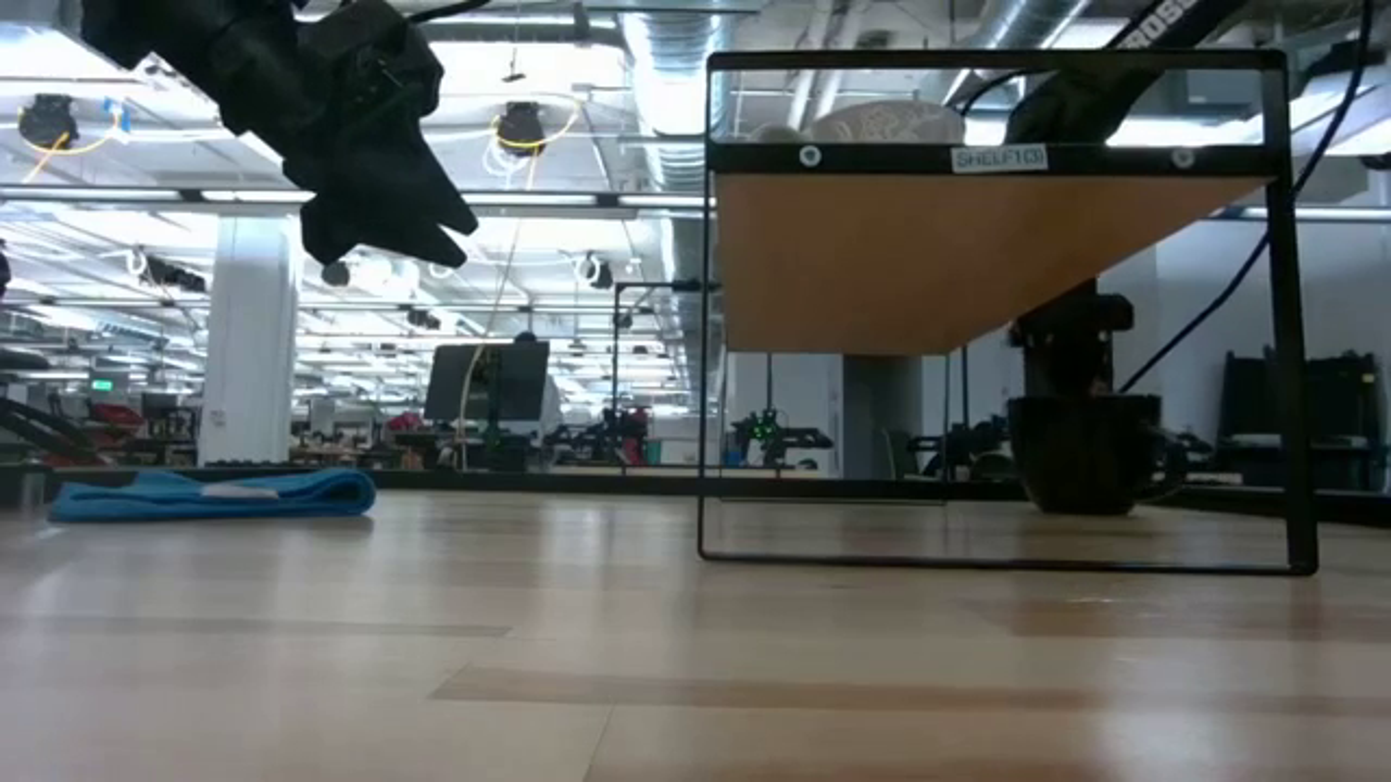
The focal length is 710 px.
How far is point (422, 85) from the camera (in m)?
0.433
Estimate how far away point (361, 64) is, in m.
0.340
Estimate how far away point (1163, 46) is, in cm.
53.2
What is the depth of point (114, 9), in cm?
36.5
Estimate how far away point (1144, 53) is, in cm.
53.7
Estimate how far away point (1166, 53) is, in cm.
53.8
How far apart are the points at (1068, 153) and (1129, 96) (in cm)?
5.7
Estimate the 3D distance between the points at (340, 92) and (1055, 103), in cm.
52.8
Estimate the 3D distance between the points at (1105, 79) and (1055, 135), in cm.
5.2
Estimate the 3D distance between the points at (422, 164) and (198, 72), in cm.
12.2
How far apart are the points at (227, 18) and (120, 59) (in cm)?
7.4
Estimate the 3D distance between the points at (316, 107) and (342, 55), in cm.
3.1
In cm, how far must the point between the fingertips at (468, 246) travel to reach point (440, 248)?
2.3
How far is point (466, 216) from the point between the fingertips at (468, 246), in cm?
2.4
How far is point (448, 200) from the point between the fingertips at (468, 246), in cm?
3.2
